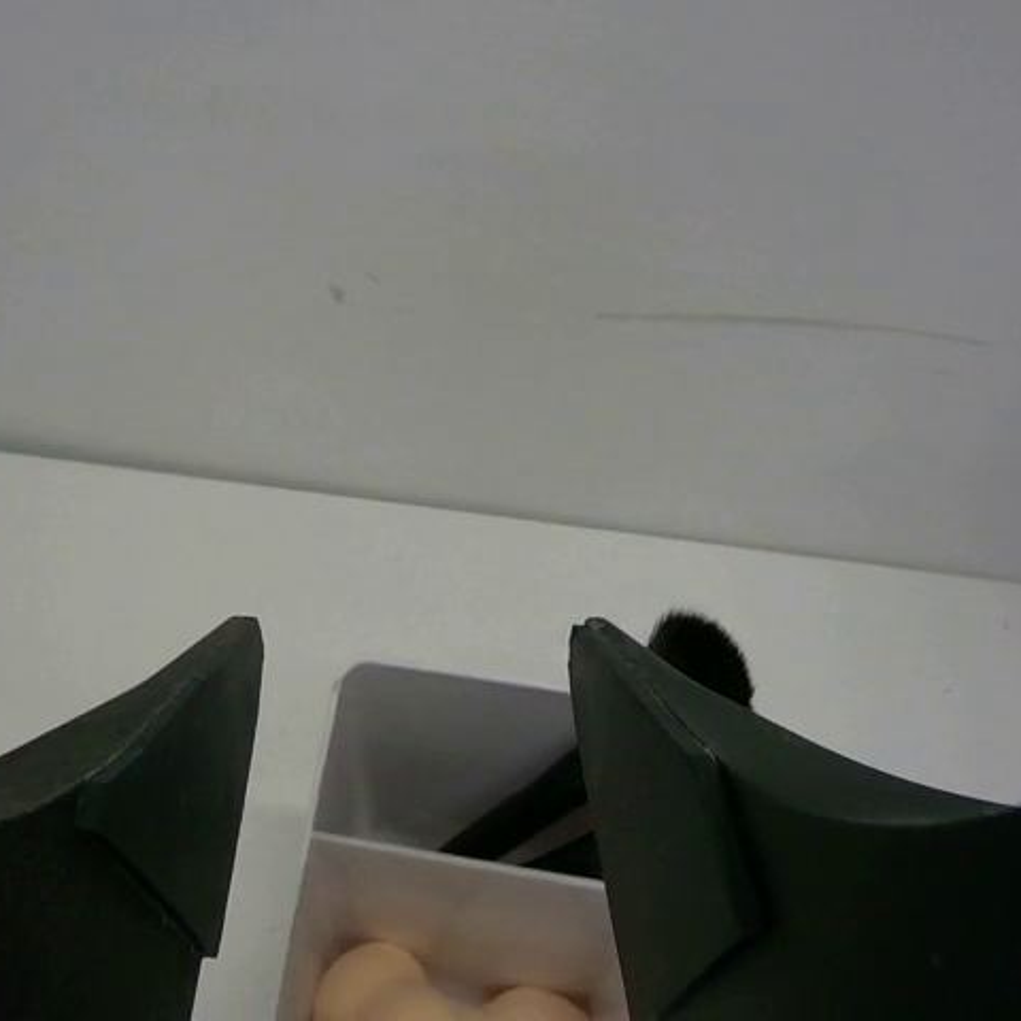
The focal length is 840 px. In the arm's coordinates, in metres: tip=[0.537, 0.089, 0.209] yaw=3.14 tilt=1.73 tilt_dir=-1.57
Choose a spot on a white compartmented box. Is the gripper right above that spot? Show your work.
White compartmented box: pixel (373, 745)
Where the gripper would land: (419, 990)
Offset right in the picture ≈ -0.015 m
Offset up in the picture ≈ 0.063 m
Picture right, in the arm's axes = (cos(yaw), sin(yaw)) = (cos(3.14), sin(3.14)) = (-1.000, 0.002)
Picture up, in the arm's axes = (-sin(yaw), cos(yaw)) = (-0.002, -1.000)
Move = offset right × picture right + offset up × picture up = -0.015 × (-1.000, 0.002) + 0.063 × (-0.002, -1.000) = (0.015, -0.063) m
Goal = tip + move = (0.537, 0.089) + (0.015, -0.063) = (0.552, 0.026) m
Length of the move = √(0.015² + (-0.063)²) = 0.065 m
Lined up (within 0.02 m)? 0.065 ≥ 0.02, so no
